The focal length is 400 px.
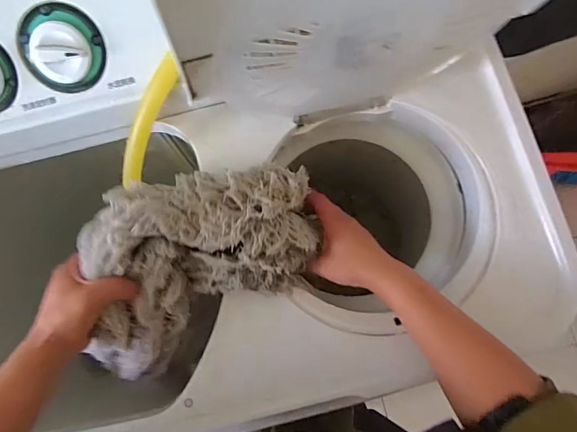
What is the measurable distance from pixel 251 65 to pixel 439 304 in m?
0.270

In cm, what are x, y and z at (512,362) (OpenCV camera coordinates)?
(17.7, 11.6, 33.2)

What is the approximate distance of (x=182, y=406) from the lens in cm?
40.8

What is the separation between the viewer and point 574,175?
142.6 centimetres

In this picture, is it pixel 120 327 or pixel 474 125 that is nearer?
pixel 120 327

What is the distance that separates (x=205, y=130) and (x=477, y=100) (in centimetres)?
30.9

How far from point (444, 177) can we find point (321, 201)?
16.5 centimetres

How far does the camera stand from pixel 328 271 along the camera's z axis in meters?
0.423

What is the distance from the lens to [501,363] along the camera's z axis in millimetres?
332

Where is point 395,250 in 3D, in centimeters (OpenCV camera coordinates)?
(20.6, 6.7, 79.3)

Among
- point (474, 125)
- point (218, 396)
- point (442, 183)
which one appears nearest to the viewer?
point (218, 396)

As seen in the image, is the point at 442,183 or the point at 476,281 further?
the point at 442,183

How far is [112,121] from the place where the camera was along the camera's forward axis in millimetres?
442

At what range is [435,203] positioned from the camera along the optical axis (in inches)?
20.82

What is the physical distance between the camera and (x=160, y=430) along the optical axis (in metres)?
0.397

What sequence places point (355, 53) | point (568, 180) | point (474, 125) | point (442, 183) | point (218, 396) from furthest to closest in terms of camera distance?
point (568, 180), point (442, 183), point (474, 125), point (218, 396), point (355, 53)

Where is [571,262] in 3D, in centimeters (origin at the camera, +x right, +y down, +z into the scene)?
(28.3, 4.7, 42.6)

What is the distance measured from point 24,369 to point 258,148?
12.28 inches

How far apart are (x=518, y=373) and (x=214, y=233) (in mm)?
274

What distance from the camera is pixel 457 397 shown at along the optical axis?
0.350m

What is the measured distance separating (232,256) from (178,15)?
213 millimetres

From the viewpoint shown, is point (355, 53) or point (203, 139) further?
point (203, 139)

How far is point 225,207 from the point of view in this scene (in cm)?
38.2
